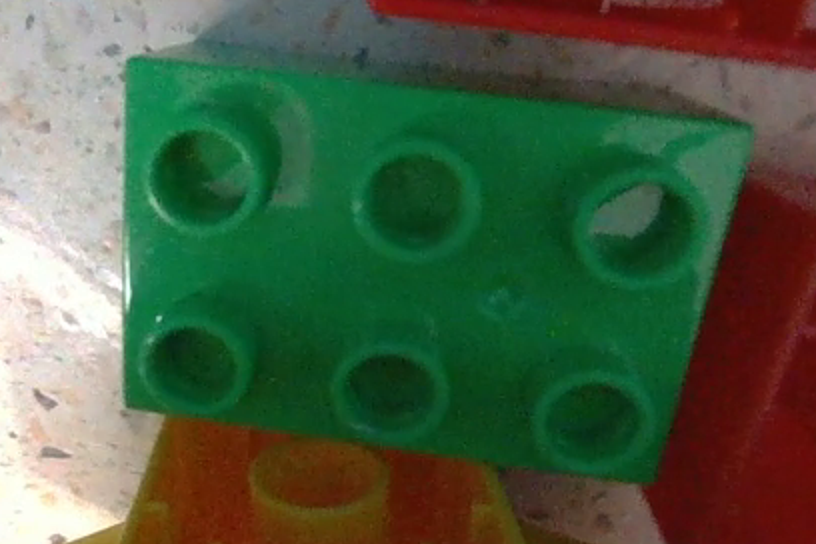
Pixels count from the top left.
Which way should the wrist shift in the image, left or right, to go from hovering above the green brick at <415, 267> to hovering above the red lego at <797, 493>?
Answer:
right
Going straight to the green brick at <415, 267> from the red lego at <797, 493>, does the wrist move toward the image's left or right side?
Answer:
left
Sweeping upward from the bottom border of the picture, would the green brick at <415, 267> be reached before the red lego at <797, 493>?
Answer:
no
